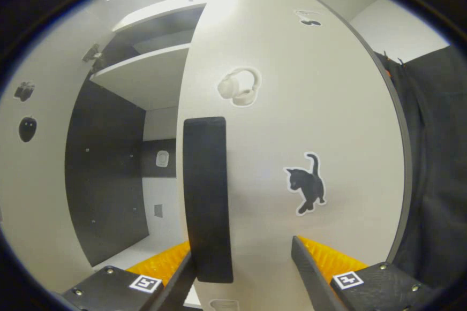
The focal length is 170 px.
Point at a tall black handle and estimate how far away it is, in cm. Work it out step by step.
Position in the image: (204, 164)
Opposite edges: (184, 201), (227, 199)
Span in the image = sqrt((227 - 184)^2 + (201 - 199)^2) = 43 px
True span ≈ 2.9 cm
Distance = focal length * true span / span in the image = 170 * 2.9 / 43 = 11.5 cm
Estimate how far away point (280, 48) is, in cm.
14.3
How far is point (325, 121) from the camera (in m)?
0.142
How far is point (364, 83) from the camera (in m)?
0.141
